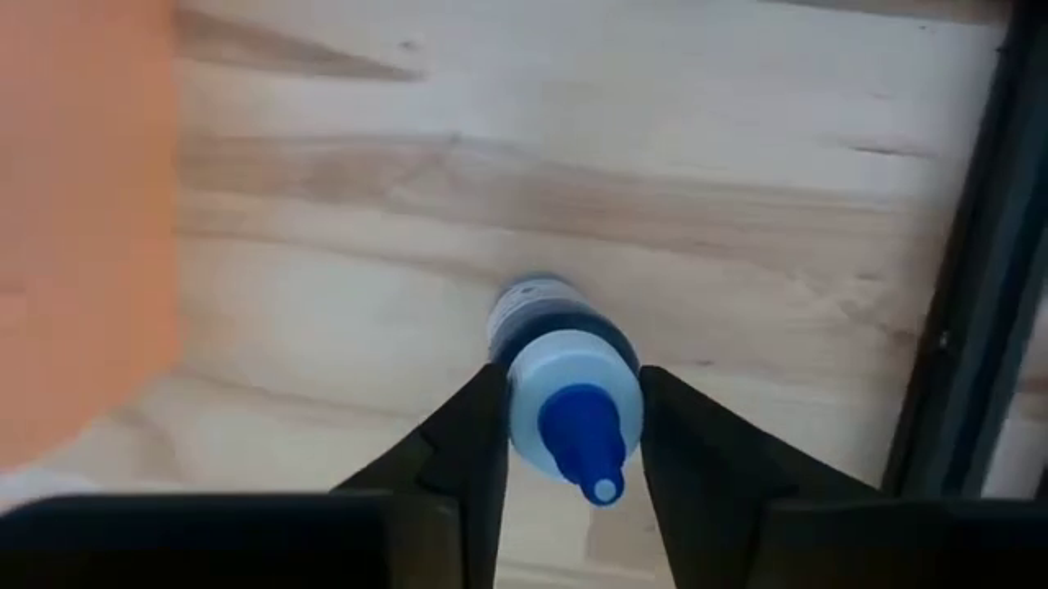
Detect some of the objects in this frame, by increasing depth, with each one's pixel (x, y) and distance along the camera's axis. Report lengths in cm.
orange board: [87, 102]; 16.6 cm
black metal bar: [978, 324]; 17.6 cm

